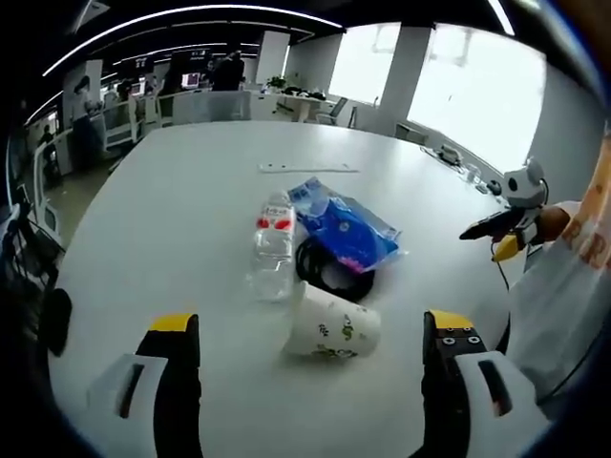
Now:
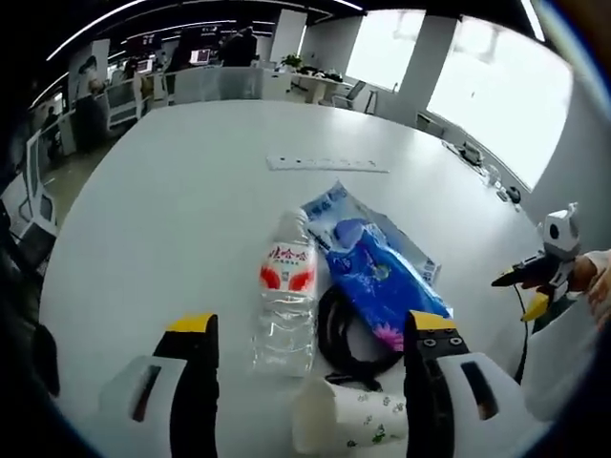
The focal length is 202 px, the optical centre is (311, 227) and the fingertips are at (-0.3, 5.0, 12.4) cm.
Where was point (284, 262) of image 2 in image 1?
[271, 215]
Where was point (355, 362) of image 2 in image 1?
[329, 288]
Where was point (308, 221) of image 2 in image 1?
[290, 201]
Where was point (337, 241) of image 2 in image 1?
[312, 215]
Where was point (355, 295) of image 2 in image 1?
[325, 240]
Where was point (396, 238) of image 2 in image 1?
[362, 213]
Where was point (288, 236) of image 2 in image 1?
[274, 201]
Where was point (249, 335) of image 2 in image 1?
[245, 274]
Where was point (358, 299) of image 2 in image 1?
[327, 242]
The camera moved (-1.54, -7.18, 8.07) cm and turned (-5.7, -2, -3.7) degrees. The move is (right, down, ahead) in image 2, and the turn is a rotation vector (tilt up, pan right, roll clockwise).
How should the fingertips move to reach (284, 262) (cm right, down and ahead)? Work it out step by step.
Same point in image 1: (271, 215)
Lens distortion: small
Without the rotation = (271, 215) rotated by (5.7, 2, 3.7) degrees = (279, 192)
Disparity in y = 192 − 262 = -70 px
Pixels from centre = 192 − 227 = -35 px
Depth = (focal length × move down − pixels from centre × move ahead) ÷ disparity = (202 × (-7.18) − (-35) × 8.07) ÷ (-70) = (-1450.36 − (-282.45)) ÷ (-70) = -1167.91 ÷ (-70) = 16.7 cm
Right of the camera = (x − centre x) × depth ÷ focal length = (284 − 311) × 16.7 ÷ 202 = -2.2 cm
Down from the camera = (y − centre y) × depth ÷ focal length = (262 − 227) × 16.7 ÷ 202 = 2.9 cm
From the fingertips = (right, down, depth) − fingertips = (-2.2, 2.9, 16.7) − (-0.3, 5.0, 12.4) = (-1.9, -2.1, 4.3) cm
Would closing now pinch that exact spot? no
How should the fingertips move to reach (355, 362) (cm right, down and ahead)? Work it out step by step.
Same point in image 1: (329, 288)
Lens distortion: too large to triangulate
Estimated depth ≈ 15.0 cm
Right of the camera ≈ 4.0 cm
Down from the camera ≈ 12.2 cm
From the fingertips = (right, down, depth) − fingertips = (4.0, 12.2, 15.0) − (-0.3, 5.0, 12.4) = (4.3, 7.2, 2.6) cm
Would closing now pinch that exact spot? no
